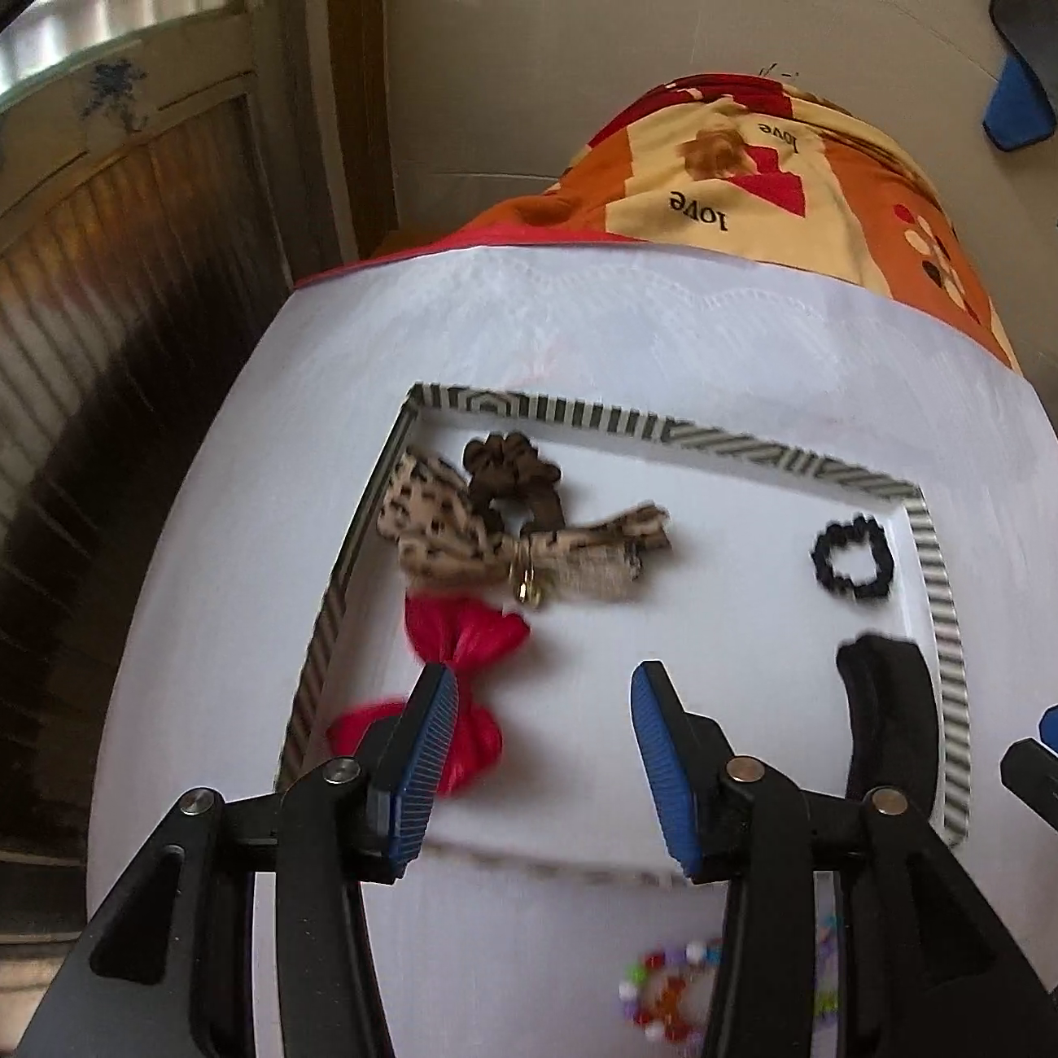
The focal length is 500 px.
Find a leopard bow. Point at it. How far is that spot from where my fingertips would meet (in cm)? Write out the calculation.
Where the fingertips would meet: pixel (544, 676), depth ≈ 13.1 cm
Leopard bow: pixel (443, 541), depth ≈ 22.3 cm
Forward = object depth - fingertip depth = 22.3 - 13.1 = 9.2 cm
Right of the fingertips ≈ -4.6 cm
Down from the fingertips ≈ -3.7 cm
Distance = √(forward² + right² + down²) = √(9.2² + (-4.6)² + (-3.7)²) = 10.9 cm
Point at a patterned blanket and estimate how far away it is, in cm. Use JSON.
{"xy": [746, 167], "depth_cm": 36.7}
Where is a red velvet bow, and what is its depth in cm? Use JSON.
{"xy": [461, 633], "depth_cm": 21.8}
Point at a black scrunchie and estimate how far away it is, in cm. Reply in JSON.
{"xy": [859, 531], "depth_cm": 27.2}
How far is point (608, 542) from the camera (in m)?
0.236
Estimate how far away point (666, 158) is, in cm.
36.0
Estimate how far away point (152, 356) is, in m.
0.299
